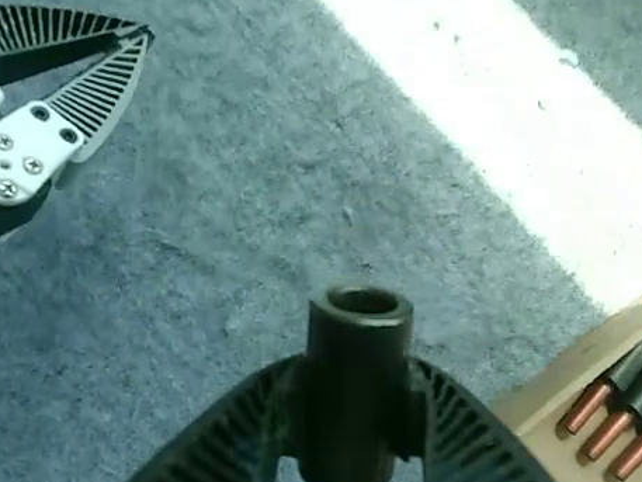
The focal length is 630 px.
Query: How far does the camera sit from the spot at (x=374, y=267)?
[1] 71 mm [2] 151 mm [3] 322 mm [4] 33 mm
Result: 3
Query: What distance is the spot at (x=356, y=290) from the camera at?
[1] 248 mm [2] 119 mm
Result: 2
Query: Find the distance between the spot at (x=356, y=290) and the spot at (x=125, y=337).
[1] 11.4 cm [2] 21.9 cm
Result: 2
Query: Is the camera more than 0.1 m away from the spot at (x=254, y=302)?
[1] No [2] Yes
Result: 2
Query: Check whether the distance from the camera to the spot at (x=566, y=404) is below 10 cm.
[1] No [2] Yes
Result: 1
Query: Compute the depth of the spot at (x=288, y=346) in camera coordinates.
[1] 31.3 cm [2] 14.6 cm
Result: 1
